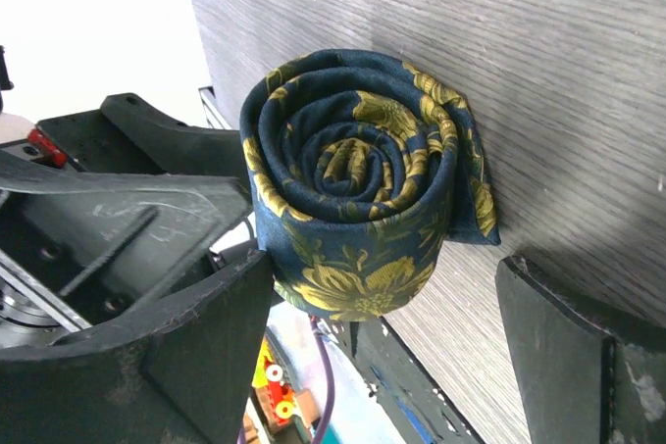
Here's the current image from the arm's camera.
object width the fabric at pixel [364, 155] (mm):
73
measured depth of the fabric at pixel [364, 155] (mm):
143
